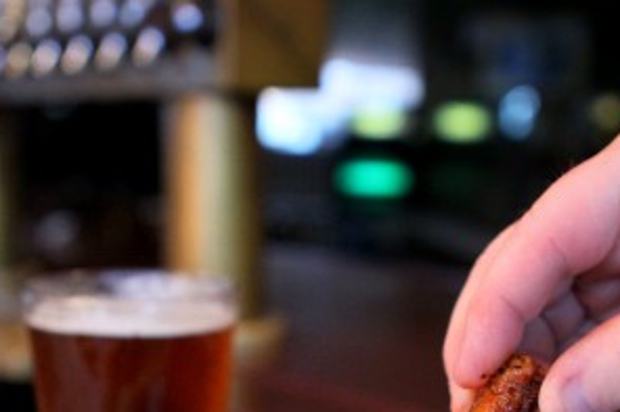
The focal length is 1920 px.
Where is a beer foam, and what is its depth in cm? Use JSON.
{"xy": [130, 316], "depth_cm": 80.4}
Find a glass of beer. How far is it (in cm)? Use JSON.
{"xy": [133, 392], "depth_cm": 80.6}
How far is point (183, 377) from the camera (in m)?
0.815
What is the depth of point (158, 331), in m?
0.804
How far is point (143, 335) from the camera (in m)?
0.801
